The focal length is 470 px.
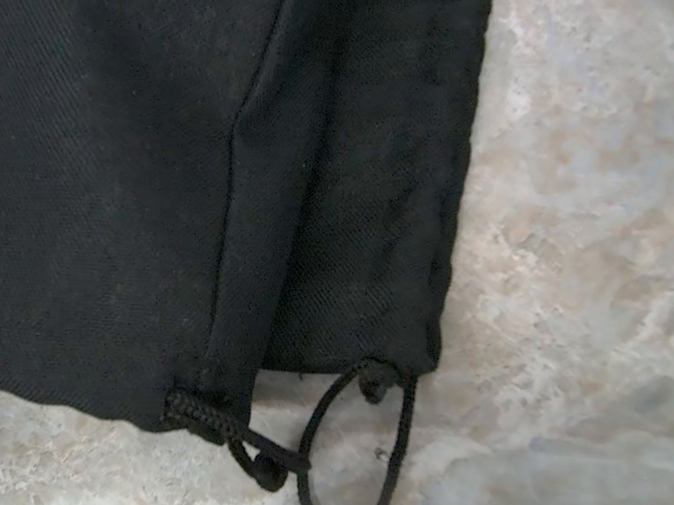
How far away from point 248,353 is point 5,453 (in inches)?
5.67

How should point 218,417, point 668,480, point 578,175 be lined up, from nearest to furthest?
point 218,417 → point 668,480 → point 578,175

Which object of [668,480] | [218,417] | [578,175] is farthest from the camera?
[578,175]

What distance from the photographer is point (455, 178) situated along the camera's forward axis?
6.40 inches

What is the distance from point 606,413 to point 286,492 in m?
0.10

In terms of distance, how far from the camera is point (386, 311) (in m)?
0.15

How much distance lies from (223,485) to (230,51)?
135 millimetres

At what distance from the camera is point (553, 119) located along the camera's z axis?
0.17 metres

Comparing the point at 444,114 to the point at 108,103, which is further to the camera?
the point at 444,114

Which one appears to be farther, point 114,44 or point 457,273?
point 457,273

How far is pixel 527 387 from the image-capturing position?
5.93 inches

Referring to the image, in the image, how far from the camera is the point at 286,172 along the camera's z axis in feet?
0.44

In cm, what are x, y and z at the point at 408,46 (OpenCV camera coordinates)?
(2.3, -6.5, 17.4)

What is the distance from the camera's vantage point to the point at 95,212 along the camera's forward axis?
0.405 feet

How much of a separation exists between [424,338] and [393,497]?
4.9 cm

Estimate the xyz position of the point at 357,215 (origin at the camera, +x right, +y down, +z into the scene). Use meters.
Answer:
(0.005, -0.011, 0.159)

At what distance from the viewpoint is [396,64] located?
6.77 inches

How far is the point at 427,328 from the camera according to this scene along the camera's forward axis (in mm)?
151

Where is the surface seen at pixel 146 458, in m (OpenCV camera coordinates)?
(-0.075, 0.076, 0.168)

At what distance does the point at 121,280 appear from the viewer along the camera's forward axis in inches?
4.76

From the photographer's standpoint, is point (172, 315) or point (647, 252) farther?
point (647, 252)

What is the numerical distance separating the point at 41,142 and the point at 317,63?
0.276 ft

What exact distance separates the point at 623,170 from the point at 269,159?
4.31 inches
